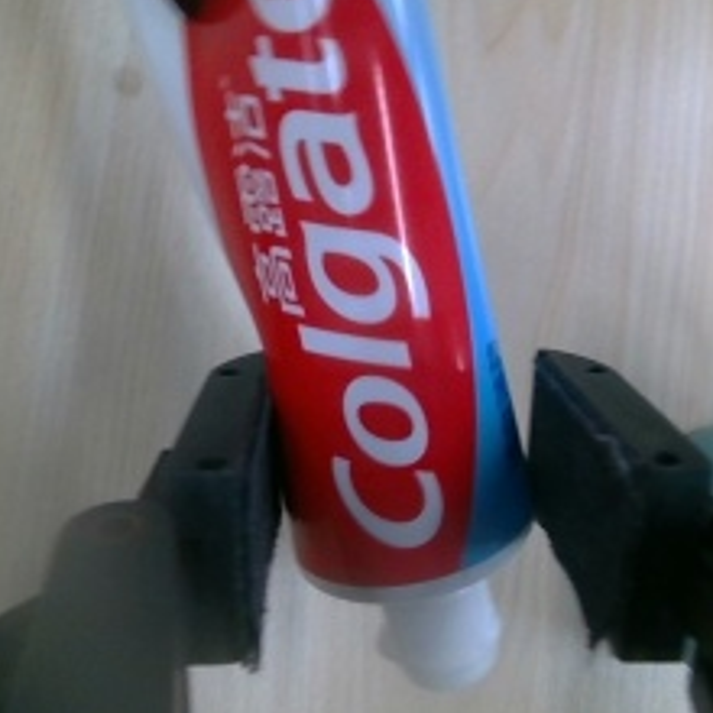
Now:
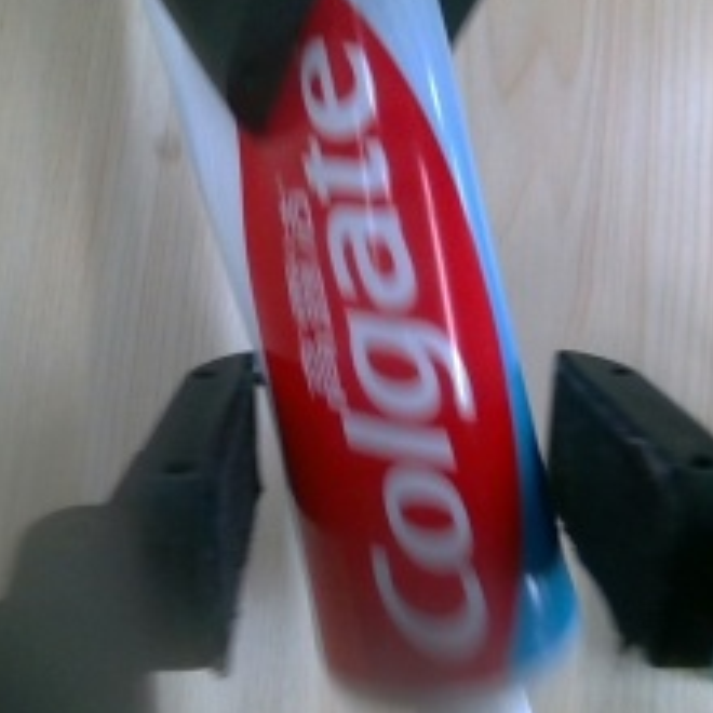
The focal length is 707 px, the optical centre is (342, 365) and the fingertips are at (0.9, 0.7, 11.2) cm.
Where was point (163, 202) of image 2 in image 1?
[125, 141]
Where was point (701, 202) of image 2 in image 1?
[691, 170]
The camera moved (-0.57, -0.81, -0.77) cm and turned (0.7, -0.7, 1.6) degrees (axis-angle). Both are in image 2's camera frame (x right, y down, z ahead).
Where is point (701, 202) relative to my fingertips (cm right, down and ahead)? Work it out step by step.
Match in image 1: (691, 170)
Lens distortion: small
With the camera's turn undone = (691, 170) rotated by (-0.7, 0.7, -1.6) degrees = (695, 168)
Parallax in y = 168 − 202 = -34 px
Pixels from centre = 168 − 365 = -197 px
Depth = (focal length × move down − pixels from centre × move ahead) / parallax = (707 × (-0.81) − (-197) × (-0.77)) / (-34) = (-572.67 − 151.69) / (-34) = -724.36 / (-34) = 21.3 cm
Right of the camera = (x − centre x) × depth / focal length = (701 − 342) × 21.3 / 707 = 10.8 cm
Down from the camera = (y − centre y) × depth / focal length = (202 − 365) × 21.3 / 707 = -4.9 cm
From the fingertips = (right, down, depth) − fingertips = (10.8, -4.9, 21.3) − (0.9, 0.7, 11.2) = (9.9, -5.6, 10.1) cm
Between the fingers? no
